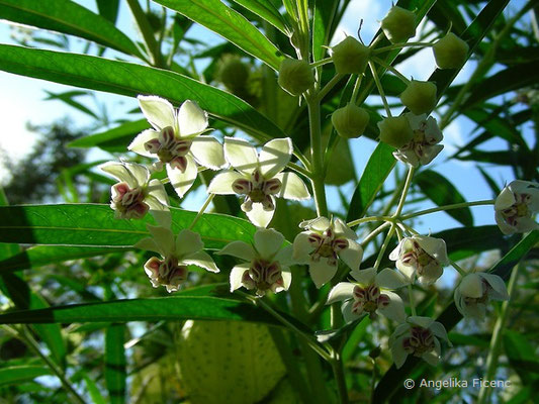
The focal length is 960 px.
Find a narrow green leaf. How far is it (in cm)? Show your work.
Pixel: (371, 181)
Opposite edges: (351, 220), (388, 145)
Size in pixels = √((388 - 351)² + (220 - 145)²) = 84 px
Real size ≈ 1.7 cm
Depth = focal length · real size / size in pixels = 960 · 1.7 / 84 = 19.4 cm
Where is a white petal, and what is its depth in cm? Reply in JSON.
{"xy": [184, 177], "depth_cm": 17.3}
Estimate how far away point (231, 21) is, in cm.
18.4
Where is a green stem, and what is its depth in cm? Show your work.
Pixel: (447, 208)
Opposite edges: (400, 216), (493, 200)
Size in pixels = √((493 - 400)² + (216 - 200)²) = 94 px
Real size ≈ 1.7 cm
Depth = focal length · real size / size in pixels = 960 · 1.7 / 94 = 17.4 cm
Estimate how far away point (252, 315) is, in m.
0.188
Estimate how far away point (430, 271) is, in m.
0.168
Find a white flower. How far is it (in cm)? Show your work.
Pixel: (177, 140)
Opposite edges: (141, 95), (211, 169)
Size in pixels = √((211 - 141)² + (169 - 95)²) = 102 px
Real size ≈ 1.8 cm
Depth = focal length · real size / size in pixels = 960 · 1.8 / 102 = 16.9 cm
